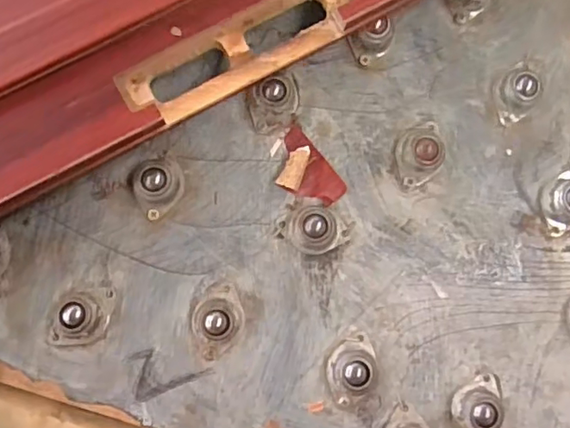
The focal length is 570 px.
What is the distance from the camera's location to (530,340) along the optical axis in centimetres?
35.1

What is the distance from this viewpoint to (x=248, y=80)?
13.38 inches

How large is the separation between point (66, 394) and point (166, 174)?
141mm

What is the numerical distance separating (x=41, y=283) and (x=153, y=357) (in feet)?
0.263

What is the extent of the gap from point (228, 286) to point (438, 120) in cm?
17.2

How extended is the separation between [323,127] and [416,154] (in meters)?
0.062

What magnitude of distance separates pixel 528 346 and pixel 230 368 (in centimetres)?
18.5

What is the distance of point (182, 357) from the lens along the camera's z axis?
1.123 feet

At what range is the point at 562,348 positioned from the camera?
1.154ft

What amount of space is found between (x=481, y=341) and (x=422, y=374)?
0.043 meters

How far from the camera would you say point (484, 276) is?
35.5cm

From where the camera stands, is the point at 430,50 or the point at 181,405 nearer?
the point at 181,405

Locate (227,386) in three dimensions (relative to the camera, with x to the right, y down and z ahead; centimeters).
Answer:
(-3.4, 10.3, 34.1)

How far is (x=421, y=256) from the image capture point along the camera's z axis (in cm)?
35.6

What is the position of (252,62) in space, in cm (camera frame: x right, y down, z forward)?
(-2.0, -9.1, 34.2)

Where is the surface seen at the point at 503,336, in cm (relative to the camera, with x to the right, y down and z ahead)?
(13.6, 7.6, 35.1)

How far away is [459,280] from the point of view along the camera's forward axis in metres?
0.354

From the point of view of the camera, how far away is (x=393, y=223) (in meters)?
0.358

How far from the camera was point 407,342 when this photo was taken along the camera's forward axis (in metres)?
0.348
